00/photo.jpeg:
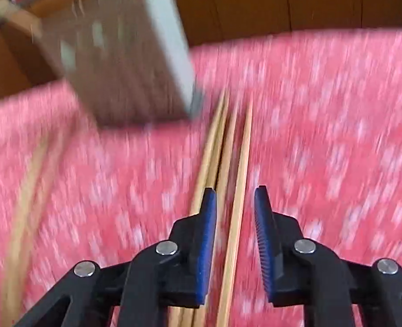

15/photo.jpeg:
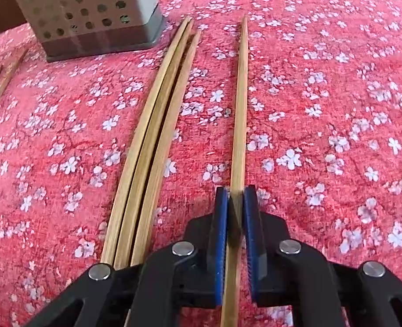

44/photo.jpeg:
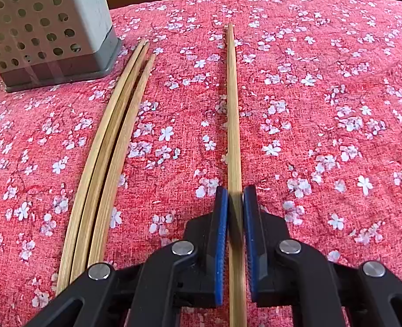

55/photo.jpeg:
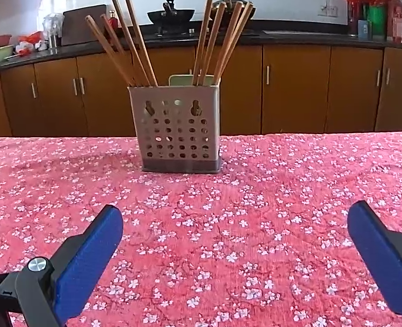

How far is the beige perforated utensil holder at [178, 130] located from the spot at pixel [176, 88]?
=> They're about 67 mm apart.
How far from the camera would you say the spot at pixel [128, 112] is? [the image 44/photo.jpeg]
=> I'd say 173 mm.
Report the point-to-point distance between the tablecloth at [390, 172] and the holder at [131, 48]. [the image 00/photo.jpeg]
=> It's about 238 mm.
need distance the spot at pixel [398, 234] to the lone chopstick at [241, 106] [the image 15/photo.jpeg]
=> About 118 mm, straight-line.
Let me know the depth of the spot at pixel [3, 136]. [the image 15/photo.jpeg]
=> Depth: 189 mm.
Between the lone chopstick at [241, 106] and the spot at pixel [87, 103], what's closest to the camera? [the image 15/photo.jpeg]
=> I'd say the lone chopstick at [241, 106].
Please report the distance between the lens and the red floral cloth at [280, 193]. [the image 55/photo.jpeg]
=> Estimated at 373 mm.
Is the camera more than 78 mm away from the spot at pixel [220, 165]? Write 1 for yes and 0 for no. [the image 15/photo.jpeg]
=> 1
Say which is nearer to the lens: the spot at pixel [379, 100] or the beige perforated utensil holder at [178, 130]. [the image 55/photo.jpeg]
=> It looks like the beige perforated utensil holder at [178, 130] is nearer.
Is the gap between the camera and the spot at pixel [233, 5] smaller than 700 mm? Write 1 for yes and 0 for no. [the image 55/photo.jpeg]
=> 0
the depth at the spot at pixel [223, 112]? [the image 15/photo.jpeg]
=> Roughly 167 mm from the viewpoint.
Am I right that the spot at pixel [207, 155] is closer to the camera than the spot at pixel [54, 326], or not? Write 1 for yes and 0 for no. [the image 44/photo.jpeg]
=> 0
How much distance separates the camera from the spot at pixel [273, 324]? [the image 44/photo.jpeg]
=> Somewhere near 98 mm.
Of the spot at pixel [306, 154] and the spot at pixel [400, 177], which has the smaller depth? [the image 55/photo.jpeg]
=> The spot at pixel [400, 177] sits closer.
